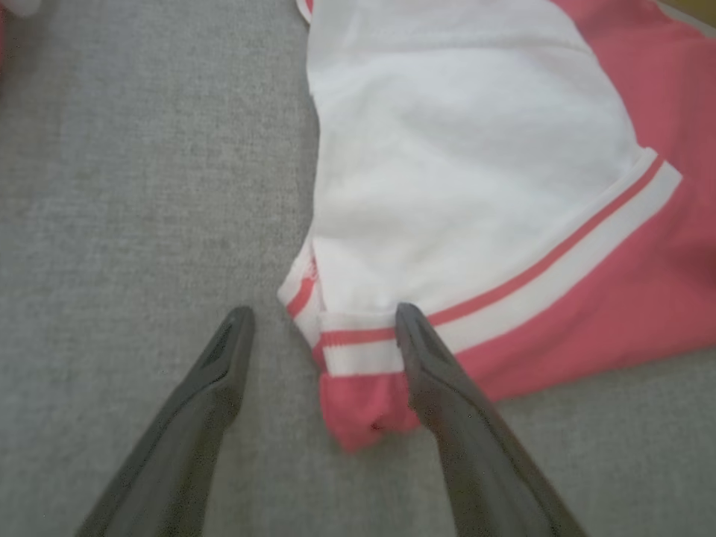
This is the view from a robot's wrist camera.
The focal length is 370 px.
[request] How far away does the surface at x=412, y=348 sit from the point where this was shot?
[reply] Maybe 8.8 centimetres.
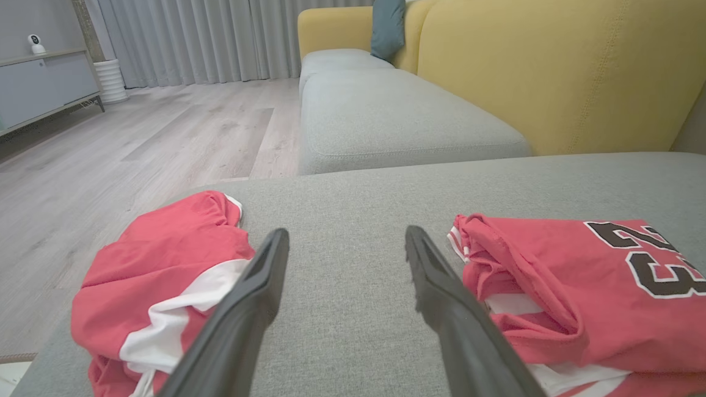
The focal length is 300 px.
[request] How far away does the surface at x=95, y=158 sit from the point where this was shot?
[reply] Maybe 157.3 centimetres.
